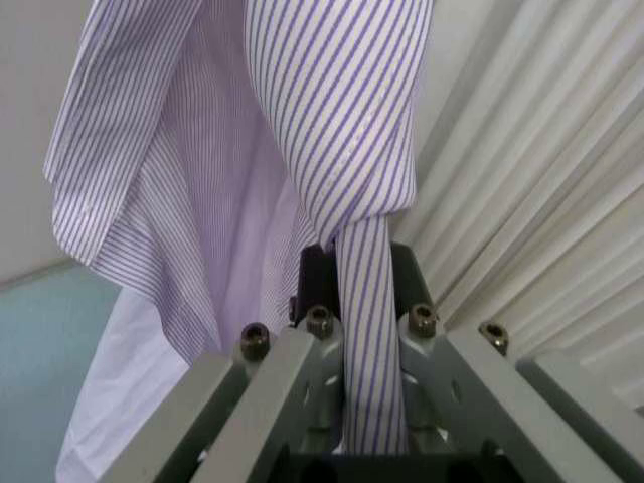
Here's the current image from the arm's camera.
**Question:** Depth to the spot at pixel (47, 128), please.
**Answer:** 328 mm

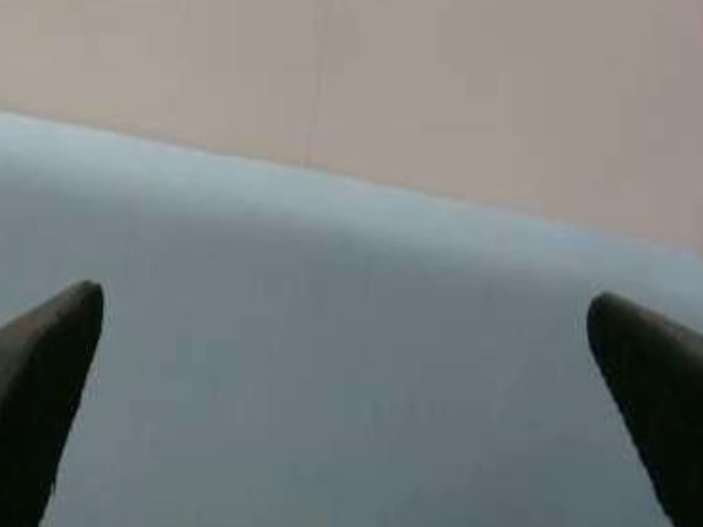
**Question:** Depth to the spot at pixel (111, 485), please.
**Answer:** 680 mm

